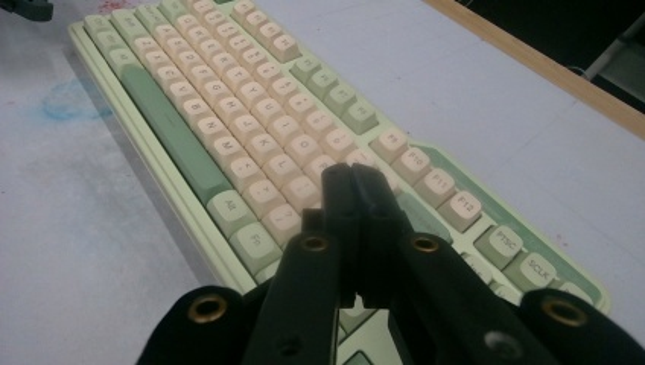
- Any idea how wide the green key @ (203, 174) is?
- The green key @ (203, 174): about 1.6 cm.
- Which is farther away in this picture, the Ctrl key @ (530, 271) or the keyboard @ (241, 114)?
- The keyboard is the more distant one.
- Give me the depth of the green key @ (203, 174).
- About 17.7 cm from the camera.
